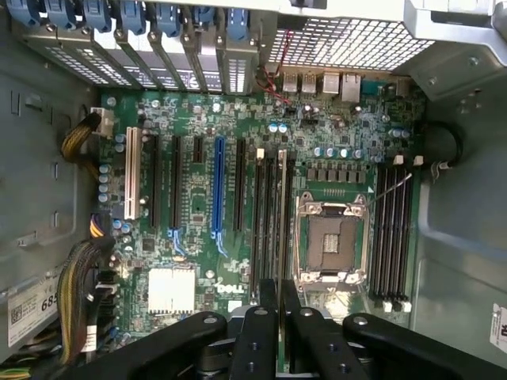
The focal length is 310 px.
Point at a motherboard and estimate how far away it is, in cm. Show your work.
Location: (227, 191)
Edges: (107, 214), (374, 205)
Size in pixels = √((374 − 107)² + (214 − 205)²) = 267 px
Physical size ≈ 26.4 cm
Distance from the camera = focal length × physical size ÷ size in pixels = 310 × 26.4 ÷ 267 = 30.7 cm
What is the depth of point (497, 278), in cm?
22.1
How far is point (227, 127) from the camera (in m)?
0.304
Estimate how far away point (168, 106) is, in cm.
30.0
